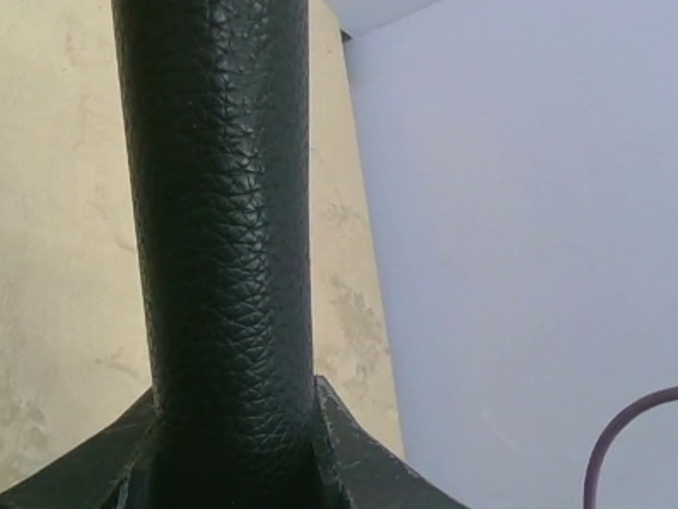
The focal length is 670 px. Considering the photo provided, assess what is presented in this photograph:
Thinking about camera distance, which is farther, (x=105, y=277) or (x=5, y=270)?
(x=105, y=277)

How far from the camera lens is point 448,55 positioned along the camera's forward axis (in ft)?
2.83

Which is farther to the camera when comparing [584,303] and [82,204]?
[584,303]

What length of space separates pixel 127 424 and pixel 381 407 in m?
0.62

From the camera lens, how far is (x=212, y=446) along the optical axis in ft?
0.28

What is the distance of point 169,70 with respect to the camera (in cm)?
7.6

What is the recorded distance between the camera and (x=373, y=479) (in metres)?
0.09

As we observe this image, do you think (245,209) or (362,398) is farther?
(362,398)

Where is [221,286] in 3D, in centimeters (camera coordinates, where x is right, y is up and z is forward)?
(-1.4, -0.4, 8.0)

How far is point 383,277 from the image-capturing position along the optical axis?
2.762 ft

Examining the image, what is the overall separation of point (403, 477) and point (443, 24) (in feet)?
2.81

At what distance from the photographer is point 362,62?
91.9 cm

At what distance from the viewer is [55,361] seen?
0.35 meters

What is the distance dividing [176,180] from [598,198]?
28.85 inches

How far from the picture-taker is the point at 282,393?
0.286ft

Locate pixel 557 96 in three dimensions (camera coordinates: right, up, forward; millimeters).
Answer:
(248, 180, 789)

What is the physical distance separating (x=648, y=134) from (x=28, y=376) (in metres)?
0.66

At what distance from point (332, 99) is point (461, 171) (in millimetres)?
179

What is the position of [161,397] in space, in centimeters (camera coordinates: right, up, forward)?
(-2.4, -1.9, 8.8)

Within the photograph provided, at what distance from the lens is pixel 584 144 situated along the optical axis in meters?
0.76

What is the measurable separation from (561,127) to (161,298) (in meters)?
0.76

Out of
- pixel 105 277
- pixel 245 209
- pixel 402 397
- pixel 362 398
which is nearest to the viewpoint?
pixel 245 209

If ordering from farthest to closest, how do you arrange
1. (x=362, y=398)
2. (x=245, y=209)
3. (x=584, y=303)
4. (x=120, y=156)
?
(x=584, y=303)
(x=362, y=398)
(x=120, y=156)
(x=245, y=209)
